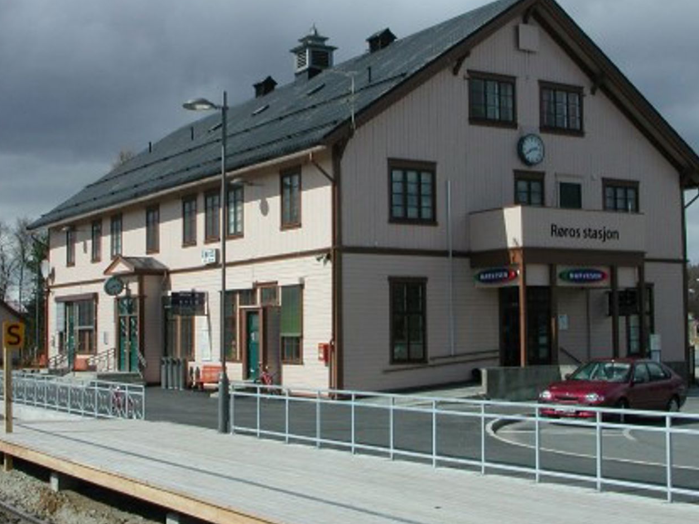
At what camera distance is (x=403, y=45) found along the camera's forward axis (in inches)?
1392

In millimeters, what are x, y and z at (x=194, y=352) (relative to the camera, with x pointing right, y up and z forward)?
(-5078, -2950, 34242)

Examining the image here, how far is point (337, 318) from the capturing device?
88.8 feet

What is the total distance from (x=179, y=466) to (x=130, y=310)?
2386 centimetres

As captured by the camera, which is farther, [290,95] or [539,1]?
[290,95]

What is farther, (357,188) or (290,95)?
(290,95)

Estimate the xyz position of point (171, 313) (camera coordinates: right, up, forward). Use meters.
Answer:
(-6.11, -1.75, 35.90)

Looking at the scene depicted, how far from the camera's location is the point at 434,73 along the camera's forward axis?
29.3 m

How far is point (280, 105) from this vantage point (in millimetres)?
37569

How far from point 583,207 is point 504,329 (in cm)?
519

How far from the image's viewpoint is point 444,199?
29.6 m

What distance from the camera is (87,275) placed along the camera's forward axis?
42.5 m

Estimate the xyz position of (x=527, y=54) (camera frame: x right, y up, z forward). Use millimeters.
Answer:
(5354, 6240, 31778)

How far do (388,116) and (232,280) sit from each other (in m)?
7.39

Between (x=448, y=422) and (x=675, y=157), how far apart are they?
16679mm

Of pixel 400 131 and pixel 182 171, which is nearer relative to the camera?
pixel 400 131

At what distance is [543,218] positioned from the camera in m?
28.7

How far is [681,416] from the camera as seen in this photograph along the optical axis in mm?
10080

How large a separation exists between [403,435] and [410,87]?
12.6 metres

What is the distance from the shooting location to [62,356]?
43.9 metres

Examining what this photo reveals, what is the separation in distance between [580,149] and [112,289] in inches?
648
